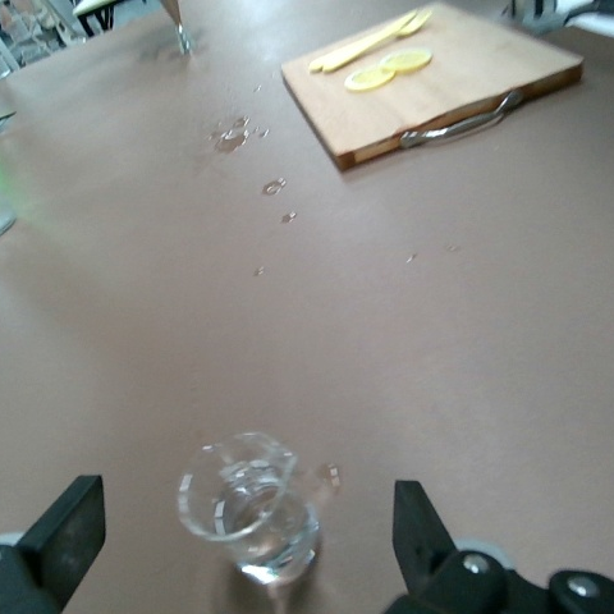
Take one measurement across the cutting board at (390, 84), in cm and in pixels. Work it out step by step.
Real span ≈ 24.6 cm
Endpoints: (306, 116), (523, 34)
Span in pixels = √((523 - 306)² + (116 - 34)²) = 232 px
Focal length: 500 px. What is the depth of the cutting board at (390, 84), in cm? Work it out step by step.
Depth = focal length · real span / span in pixels = 500 · 24.6 / 232 = 53.0 cm
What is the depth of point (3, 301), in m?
0.507
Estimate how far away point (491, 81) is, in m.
0.472
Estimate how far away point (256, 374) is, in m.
0.322
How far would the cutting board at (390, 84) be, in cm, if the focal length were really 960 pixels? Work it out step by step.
Depth = focal length · real span / span in pixels = 960 · 24.6 / 232 = 101.8 cm
